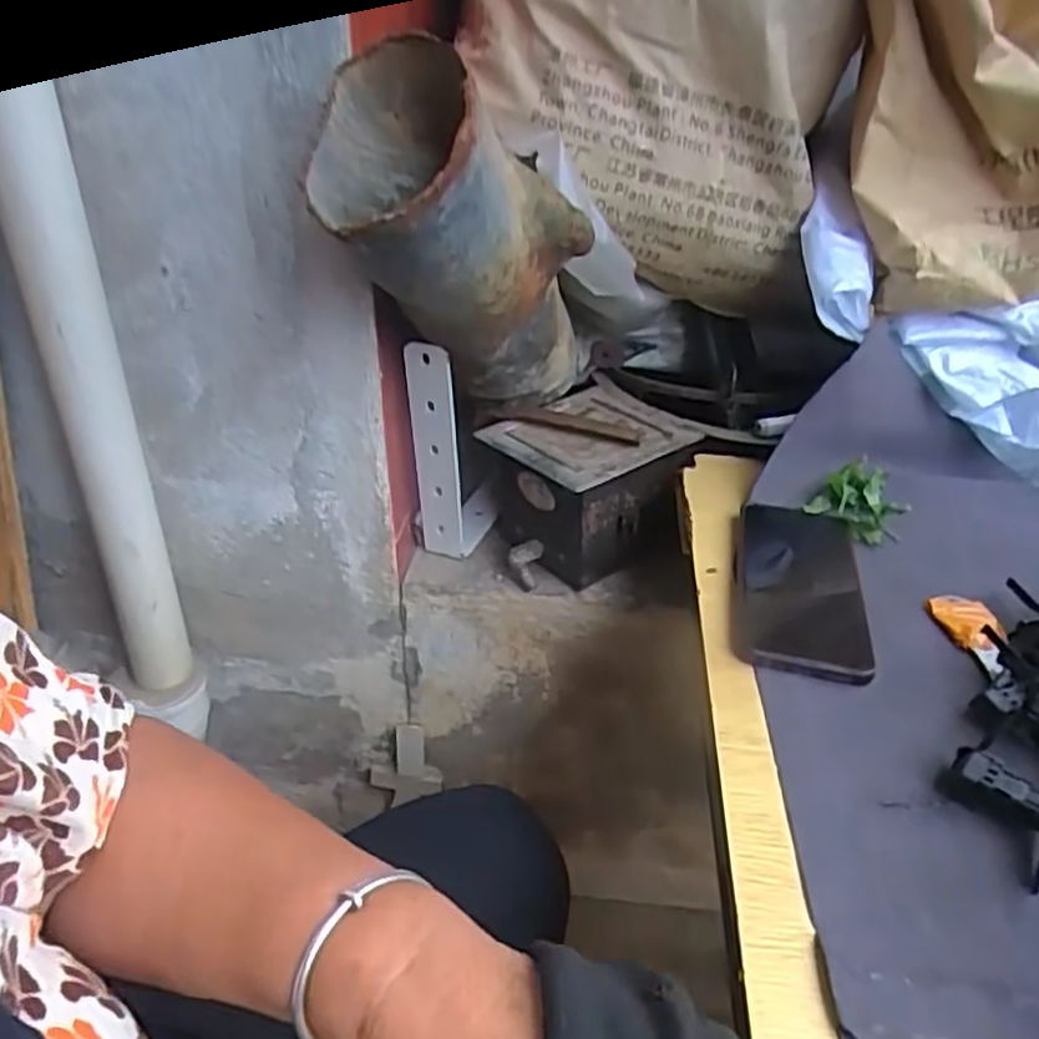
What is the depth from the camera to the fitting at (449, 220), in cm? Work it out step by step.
Edge pixels: (334, 74), (576, 380)
Real size across the line of sight ≈ 27.2 cm
Apparent size = √((576 - 334)² + (380 - 74)²) = 390 px
Focal length ≈ 810 px
Distance = focal length × real size / apparent size = 810 × 27.2 / 390 = 56.5 cm
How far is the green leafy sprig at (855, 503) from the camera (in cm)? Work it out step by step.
Edge pixels: (815, 493), (896, 537)
Real size across the line of sight ≈ 6.9 cm
Apparent size = √((896 - 815)² + (537 - 493)²) = 92 px
Distance = focal length × real size / apparent size = 810 × 6.9 / 92 = 60.8 cm
